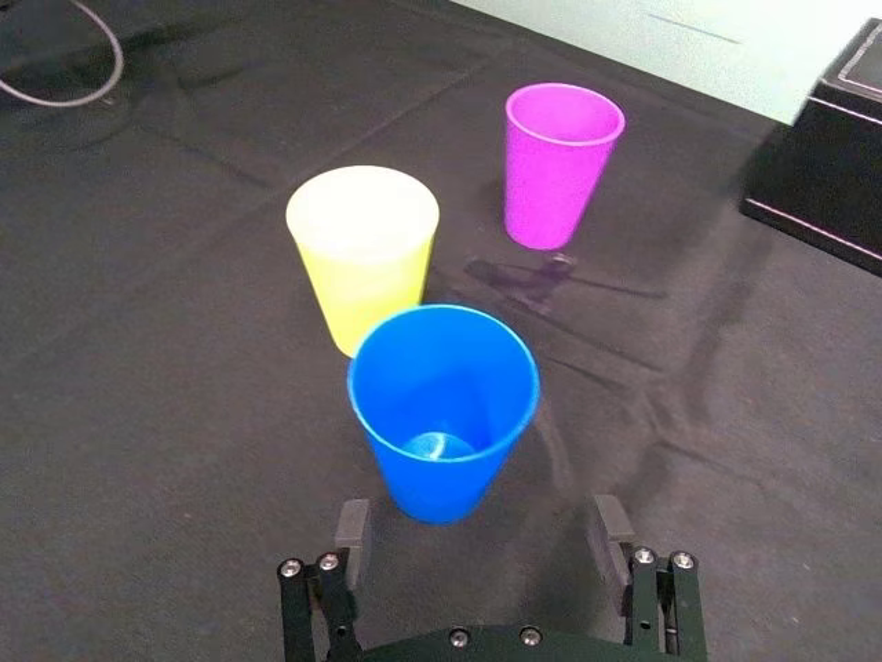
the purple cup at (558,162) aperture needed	57mm.
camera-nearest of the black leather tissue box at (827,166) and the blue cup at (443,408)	The blue cup.
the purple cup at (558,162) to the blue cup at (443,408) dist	145mm.
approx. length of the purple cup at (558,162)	93mm.
